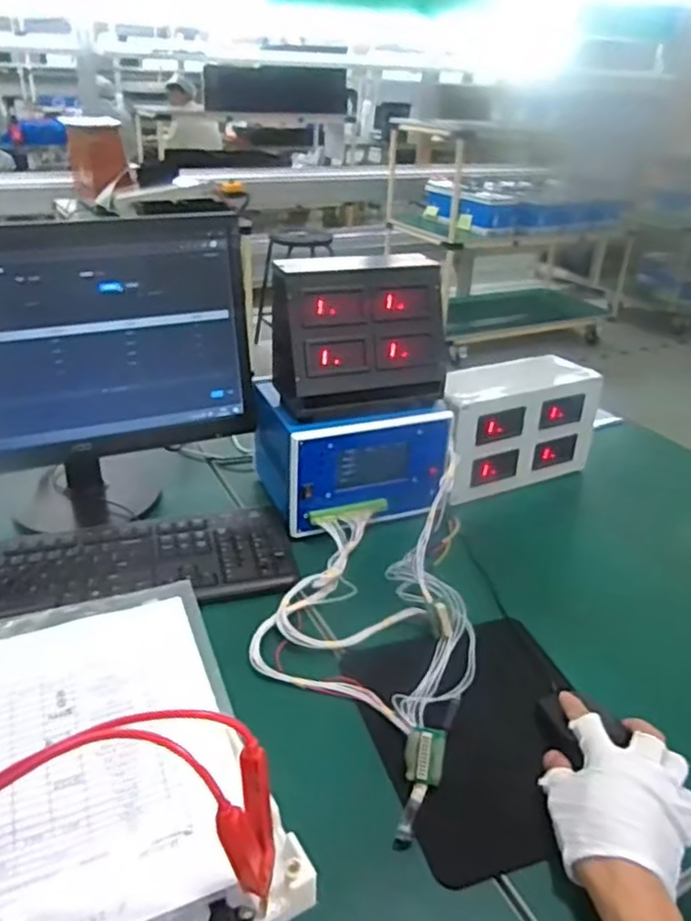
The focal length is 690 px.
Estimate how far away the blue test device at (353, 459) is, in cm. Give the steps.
Endpoints: (254, 457), (447, 457)
Real size ≈ 24.8 cm
Apparent size = 447 - 254 = 193 px
Depth = focal length · real size / apparent size = 690 · 24.8 / 193 = 88.7 cm
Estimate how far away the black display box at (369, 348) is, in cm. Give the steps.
Endpoints: (271, 337), (445, 337)
Real size ≈ 20.5 cm
Apparent size = 445 - 271 = 174 px
Depth = focal length · real size / apparent size = 690 · 20.5 / 174 = 81.3 cm
